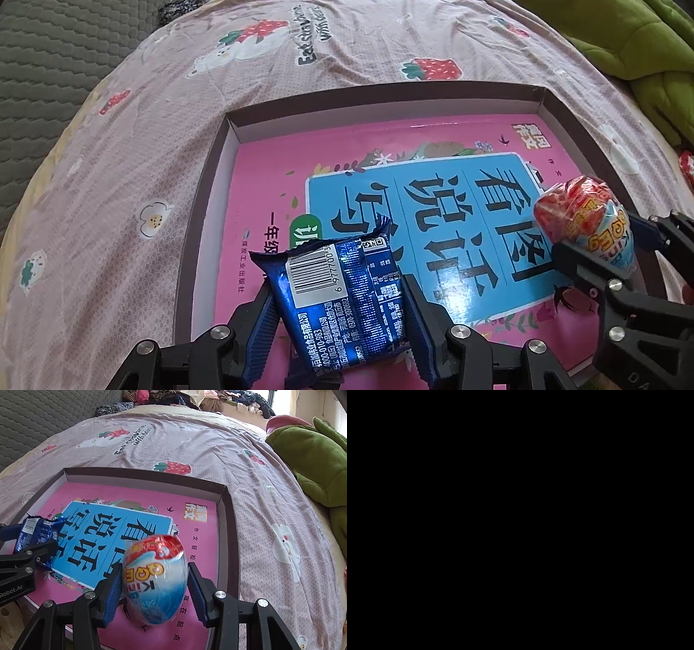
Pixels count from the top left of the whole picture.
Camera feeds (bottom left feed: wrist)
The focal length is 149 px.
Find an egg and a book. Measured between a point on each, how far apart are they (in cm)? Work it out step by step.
Egg: pixel (154, 576), depth ≈ 8.8 cm
Book: pixel (200, 547), depth ≈ 16.0 cm
Gap in the image plane ≈ 5.1 cm
Depth gap = 16.0 − 8.8 = 7.2 cm
Distance = √(gap in the image plane² + depth gap²) = √(5.1² + 7.2²) = 8.8 cm
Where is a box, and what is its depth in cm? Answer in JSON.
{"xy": [145, 474], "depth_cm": 21.9}
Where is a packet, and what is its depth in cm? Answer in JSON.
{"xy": [36, 532], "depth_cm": 13.1}
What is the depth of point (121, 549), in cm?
15.9
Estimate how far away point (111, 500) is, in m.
0.212
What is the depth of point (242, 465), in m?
0.295
